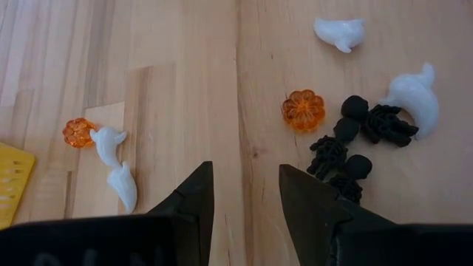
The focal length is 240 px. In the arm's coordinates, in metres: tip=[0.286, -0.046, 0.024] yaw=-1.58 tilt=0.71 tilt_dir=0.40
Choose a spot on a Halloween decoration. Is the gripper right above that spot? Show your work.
Halloween decoration: at (347, 133)
Where the gripper would land: (272, 182)
Gap right in the image: about 0.041 m
Gap up in the image: about 0.021 m
Image right, in the arm's axes = (cos(yaw), sin(yaw)) = (cos(-1.58), sin(-1.58)) = (-0.009, -1.000)
Image up, in the arm's axes = (-sin(yaw), cos(yaw)) = (1.000, -0.009)
Move = gap right * image right + gap up * image up = 0.041 * (-0.009, -1.000) + 0.021 * (1.000, -0.009) = (0.021, -0.041) m
New position = tip + move = (0.286, -0.046) + (0.021, -0.041) = (0.307, -0.087) m
Length of the move = sqrt(0.021^2 + (-0.041)^2) = 0.046 m
Lined up (within 0.02 m)? 0.046 >= 0.02, so no
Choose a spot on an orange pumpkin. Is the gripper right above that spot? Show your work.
Orange pumpkin: at (303, 110)
Where the gripper would land: (272, 182)
Gap right in the image: about 0.021 m
Gap up in the image: about 0.037 m
Image right, in the arm's axes = (cos(yaw), sin(yaw)) = (cos(-1.58), sin(-1.58)) = (-0.009, -1.000)
Image up, in the arm's axes = (-sin(yaw), cos(yaw)) = (1.000, -0.009)
Move = gap right * image right + gap up * image up = 0.021 * (-0.009, -1.000) + 0.037 * (1.000, -0.009) = (0.037, -0.021) m
New position = tip + move = (0.286, -0.046) + (0.037, -0.021) = (0.323, -0.067) m
Length of the move = sqrt(0.037^2 + (-0.021)^2) = 0.043 m
Lined up (within 0.02 m)? 0.043 >= 0.02, so no
